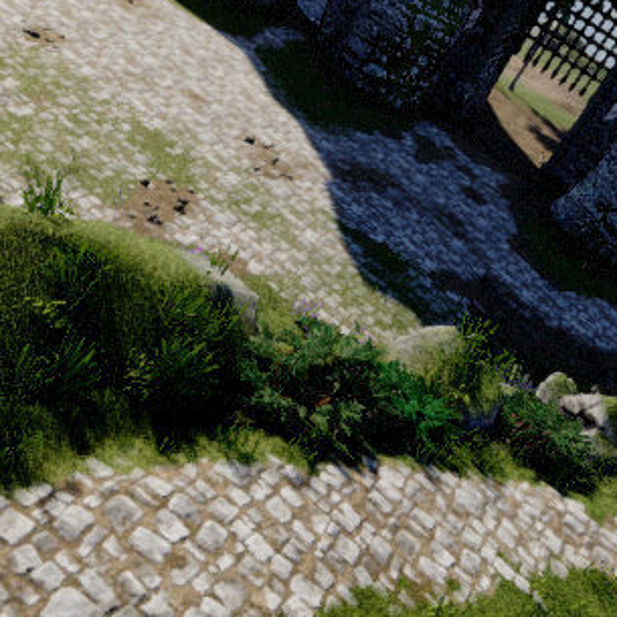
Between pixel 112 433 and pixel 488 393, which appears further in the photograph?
pixel 488 393

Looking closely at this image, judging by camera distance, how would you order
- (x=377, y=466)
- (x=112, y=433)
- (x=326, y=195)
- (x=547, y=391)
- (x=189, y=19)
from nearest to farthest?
(x=112, y=433) < (x=377, y=466) < (x=547, y=391) < (x=326, y=195) < (x=189, y=19)

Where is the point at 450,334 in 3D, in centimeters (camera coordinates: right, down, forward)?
(268, 61, 1267)

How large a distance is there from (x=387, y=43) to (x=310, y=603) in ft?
84.9

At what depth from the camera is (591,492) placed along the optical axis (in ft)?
38.5

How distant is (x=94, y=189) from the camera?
52.6 feet

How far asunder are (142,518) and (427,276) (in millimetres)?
14073

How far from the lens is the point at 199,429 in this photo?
27.2ft

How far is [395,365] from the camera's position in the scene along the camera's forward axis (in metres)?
11.4

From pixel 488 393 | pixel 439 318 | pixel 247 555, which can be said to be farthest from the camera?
pixel 439 318

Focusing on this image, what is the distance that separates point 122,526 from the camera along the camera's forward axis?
638 centimetres

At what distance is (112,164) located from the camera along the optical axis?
17128 millimetres

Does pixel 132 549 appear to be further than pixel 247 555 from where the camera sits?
No

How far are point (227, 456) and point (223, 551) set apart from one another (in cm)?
144

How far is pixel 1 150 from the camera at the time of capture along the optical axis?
1574cm

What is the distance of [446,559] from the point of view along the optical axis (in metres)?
8.48

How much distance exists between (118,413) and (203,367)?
154 cm

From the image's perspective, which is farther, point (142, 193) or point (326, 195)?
point (326, 195)

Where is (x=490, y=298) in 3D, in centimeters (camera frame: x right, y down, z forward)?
(553, -10, 2062)

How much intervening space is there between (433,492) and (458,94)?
83.9 feet

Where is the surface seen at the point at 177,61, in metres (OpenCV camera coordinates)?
(-4.40, -7.78, 23.24)

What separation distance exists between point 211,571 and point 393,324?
36.0 ft

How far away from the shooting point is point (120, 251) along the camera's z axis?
889cm
